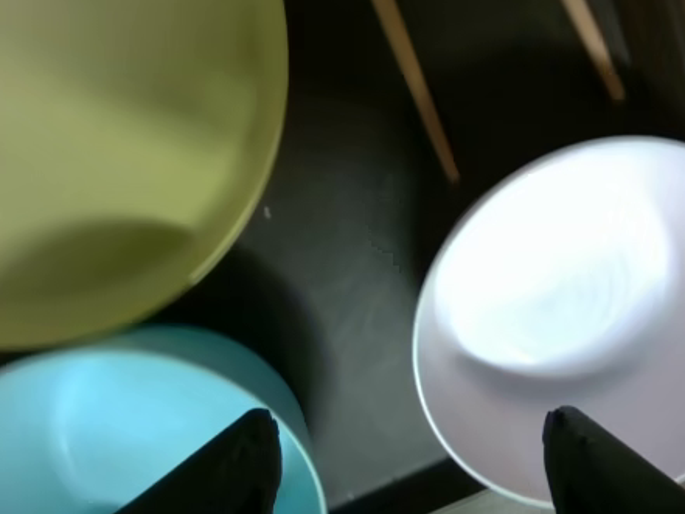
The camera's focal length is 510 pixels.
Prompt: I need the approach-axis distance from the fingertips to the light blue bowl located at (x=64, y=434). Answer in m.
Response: Around 0.065 metres

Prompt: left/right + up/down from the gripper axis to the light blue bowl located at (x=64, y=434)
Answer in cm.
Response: 12.6 centimetres left, 6.8 centimetres down

